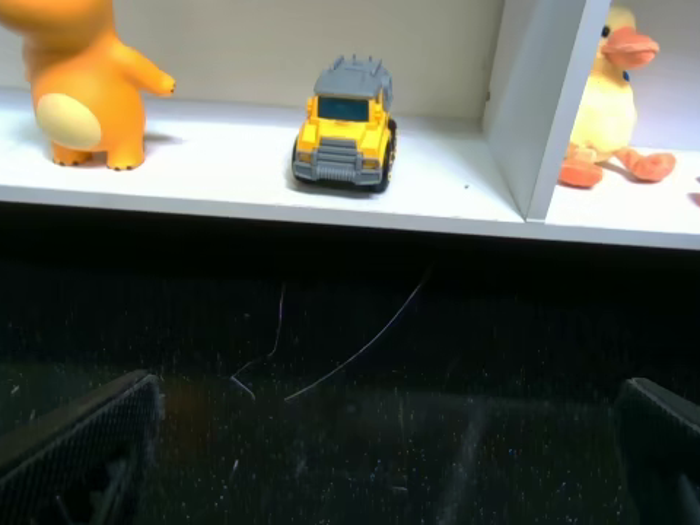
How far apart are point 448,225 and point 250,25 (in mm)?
267

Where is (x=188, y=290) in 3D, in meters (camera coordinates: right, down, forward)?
(-0.123, 0.022, 0.365)

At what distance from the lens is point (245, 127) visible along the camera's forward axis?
408 mm

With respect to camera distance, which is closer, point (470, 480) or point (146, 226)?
point (470, 480)

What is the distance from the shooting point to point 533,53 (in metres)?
0.301

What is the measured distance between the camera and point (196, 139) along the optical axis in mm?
380

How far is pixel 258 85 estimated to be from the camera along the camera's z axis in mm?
449

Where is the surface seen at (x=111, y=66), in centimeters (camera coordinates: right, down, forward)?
(-14.7, -12.1, 29.4)

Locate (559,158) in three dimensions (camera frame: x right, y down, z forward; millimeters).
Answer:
(122, -60, 271)

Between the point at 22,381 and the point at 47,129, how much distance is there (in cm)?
15.9

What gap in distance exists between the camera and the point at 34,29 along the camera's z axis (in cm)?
26.0

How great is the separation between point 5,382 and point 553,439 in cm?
32.5

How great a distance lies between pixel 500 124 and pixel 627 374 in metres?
0.203

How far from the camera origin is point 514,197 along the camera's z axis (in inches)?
12.64

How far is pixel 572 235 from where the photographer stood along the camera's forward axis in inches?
11.70

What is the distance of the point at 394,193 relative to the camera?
1.043 ft

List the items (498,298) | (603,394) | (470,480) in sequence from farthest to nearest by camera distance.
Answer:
(498,298) > (603,394) > (470,480)

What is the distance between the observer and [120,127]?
0.310m

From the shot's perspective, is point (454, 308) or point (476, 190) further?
point (454, 308)

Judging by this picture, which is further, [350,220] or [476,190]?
[476,190]

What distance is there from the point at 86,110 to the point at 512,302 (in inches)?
12.80

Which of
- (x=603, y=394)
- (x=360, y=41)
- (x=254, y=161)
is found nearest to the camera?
(x=603, y=394)

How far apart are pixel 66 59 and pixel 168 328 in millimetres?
178
